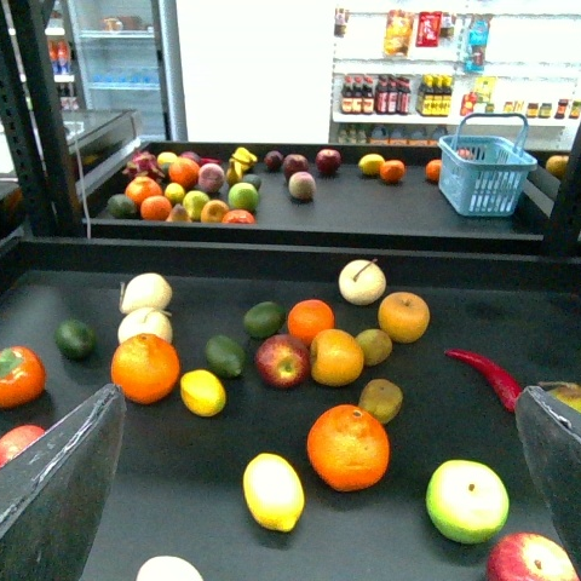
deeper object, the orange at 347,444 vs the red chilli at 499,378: The red chilli.
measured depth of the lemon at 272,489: 20.7 inches.
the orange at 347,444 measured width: 3.9 inches.
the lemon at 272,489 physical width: 2.6 inches.
